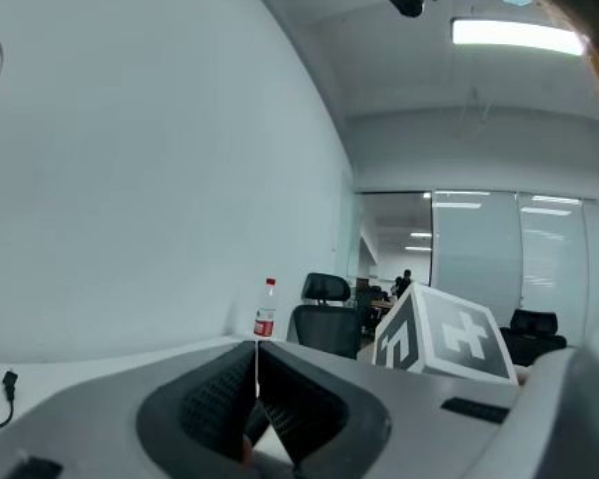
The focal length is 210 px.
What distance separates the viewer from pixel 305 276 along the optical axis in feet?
4.280

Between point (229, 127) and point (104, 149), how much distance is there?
1.375 ft

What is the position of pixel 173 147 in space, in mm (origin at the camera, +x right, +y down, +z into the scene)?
(-311, -240, 439)

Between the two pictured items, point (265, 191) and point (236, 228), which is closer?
point (236, 228)

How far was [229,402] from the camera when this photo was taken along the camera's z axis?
77 mm

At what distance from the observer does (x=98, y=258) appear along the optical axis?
29.5 centimetres

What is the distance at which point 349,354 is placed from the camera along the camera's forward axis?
4.037ft

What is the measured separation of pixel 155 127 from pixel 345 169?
6.841ft

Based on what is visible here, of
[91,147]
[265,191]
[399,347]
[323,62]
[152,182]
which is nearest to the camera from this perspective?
[399,347]

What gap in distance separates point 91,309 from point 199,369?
0.431 metres

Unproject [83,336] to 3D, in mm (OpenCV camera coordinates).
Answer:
(-418, 200, 254)

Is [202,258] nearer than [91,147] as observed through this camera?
No

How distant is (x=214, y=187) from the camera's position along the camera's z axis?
580 millimetres

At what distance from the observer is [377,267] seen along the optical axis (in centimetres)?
419.7

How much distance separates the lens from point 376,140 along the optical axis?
2.738 meters

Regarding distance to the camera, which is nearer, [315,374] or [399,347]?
[315,374]

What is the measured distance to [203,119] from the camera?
520 mm

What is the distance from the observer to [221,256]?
0.625 meters

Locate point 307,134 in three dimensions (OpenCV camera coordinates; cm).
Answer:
(6.4, -65.4, 123.9)

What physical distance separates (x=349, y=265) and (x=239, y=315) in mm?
1818

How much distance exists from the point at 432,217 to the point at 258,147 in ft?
7.908

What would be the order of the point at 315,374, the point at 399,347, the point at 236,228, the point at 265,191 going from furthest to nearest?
the point at 265,191 > the point at 236,228 > the point at 399,347 > the point at 315,374

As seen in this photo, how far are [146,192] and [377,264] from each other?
14.167ft
